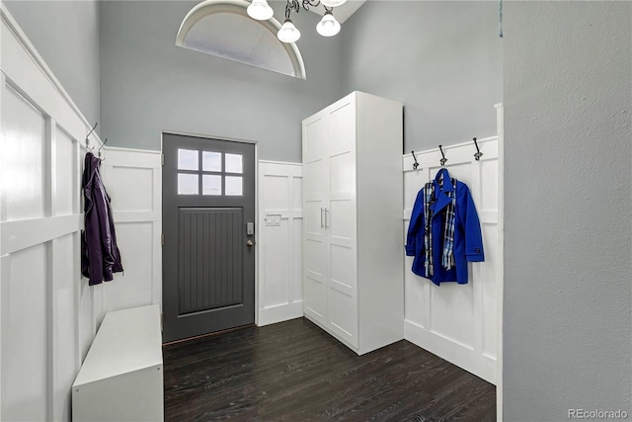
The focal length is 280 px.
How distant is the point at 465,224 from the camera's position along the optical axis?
2127 mm

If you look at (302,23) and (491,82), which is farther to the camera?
(302,23)

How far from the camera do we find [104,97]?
94.7 inches

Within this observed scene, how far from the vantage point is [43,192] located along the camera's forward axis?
1.10 m

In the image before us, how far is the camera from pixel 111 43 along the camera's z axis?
243cm

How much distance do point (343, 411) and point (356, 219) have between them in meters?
1.39

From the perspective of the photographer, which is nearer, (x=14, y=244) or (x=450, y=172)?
(x=14, y=244)

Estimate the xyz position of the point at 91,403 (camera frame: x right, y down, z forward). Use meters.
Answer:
(-1.15, 0.98, 1.41)

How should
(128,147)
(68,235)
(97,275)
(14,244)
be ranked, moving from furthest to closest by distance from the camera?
(128,147), (97,275), (68,235), (14,244)

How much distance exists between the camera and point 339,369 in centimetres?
221

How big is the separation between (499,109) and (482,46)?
1.10m

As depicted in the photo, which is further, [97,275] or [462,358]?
[462,358]

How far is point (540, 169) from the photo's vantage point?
52 cm

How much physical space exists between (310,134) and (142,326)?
241 cm

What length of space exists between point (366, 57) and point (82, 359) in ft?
12.0

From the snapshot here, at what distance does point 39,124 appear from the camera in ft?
3.45

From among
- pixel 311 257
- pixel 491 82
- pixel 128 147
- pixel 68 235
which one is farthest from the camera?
pixel 311 257

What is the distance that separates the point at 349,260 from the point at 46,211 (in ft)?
6.73

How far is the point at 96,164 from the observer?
1825mm

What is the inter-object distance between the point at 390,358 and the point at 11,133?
2.65m

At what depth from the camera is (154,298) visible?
259cm

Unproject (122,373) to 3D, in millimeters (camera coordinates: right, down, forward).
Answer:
(-1039, 871, 1486)

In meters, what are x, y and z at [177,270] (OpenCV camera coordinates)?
(-1.37, 0.58, 2.72)
